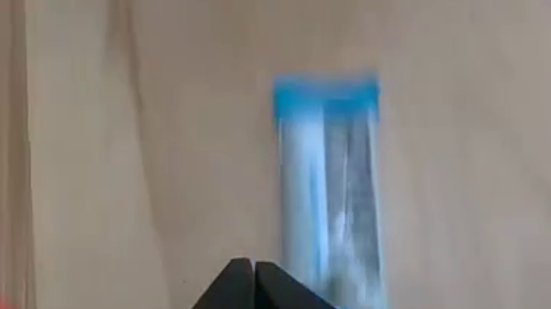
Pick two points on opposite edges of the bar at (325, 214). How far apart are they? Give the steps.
Physical size ≈ 3.0 cm
Edges: (281, 219), (379, 210)
Size in the image = √((379 - 281)² + (219 - 210)²) = 98 px
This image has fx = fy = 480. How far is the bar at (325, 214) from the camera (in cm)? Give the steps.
Depth = focal length × physical size / size in the image = 480 × 3.0 / 98 = 14.7 cm
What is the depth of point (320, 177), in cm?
15.2
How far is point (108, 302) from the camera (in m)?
0.16
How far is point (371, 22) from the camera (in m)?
0.17
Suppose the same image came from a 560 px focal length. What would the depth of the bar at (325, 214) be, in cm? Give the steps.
Depth = focal length × physical size / size in the image = 560 × 3.0 / 98 = 17.1 cm
